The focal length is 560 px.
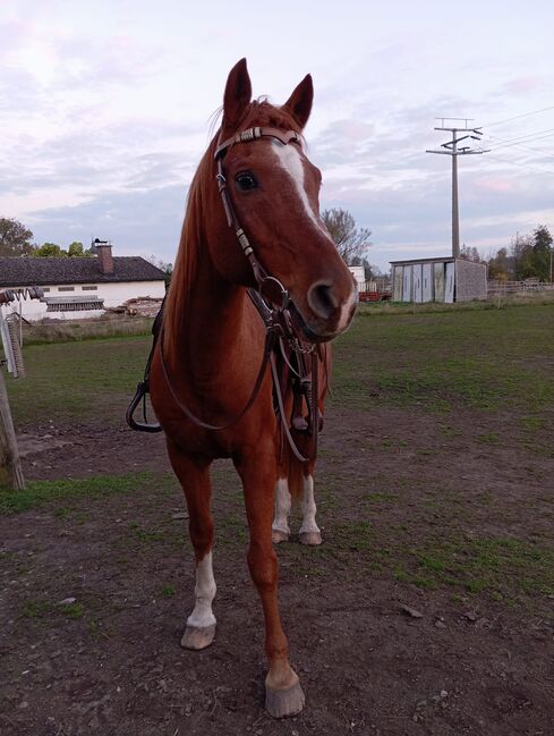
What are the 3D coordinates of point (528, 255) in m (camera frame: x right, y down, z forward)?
(27.25, -12.15, 60.41)

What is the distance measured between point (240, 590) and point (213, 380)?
1.66m

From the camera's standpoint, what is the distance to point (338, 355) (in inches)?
573

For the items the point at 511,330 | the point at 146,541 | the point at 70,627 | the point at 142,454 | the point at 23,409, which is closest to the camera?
the point at 70,627

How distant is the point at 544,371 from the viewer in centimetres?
1072

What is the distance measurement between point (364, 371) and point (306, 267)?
10.3 m

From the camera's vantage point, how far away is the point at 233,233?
6.97ft

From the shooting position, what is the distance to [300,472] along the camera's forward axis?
430 centimetres

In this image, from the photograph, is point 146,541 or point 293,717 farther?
point 146,541

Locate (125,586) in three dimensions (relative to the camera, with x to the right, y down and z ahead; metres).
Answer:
(-1.01, 1.45, 3.70)

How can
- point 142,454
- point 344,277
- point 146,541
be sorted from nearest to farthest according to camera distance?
point 344,277
point 146,541
point 142,454

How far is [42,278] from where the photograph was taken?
4506 cm

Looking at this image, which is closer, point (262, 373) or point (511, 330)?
point (262, 373)

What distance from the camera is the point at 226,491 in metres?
5.37

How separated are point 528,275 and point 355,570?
63.7 metres

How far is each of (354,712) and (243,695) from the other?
54 cm

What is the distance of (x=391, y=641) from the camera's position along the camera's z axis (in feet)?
9.89

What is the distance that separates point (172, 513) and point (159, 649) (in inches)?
73.6

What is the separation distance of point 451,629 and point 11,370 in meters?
4.40

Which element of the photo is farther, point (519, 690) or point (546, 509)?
point (546, 509)

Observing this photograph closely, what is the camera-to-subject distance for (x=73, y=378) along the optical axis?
12.9 metres

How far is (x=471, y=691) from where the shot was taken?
2621mm

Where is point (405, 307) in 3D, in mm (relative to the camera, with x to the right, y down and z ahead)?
(6594, -3093, 28719)
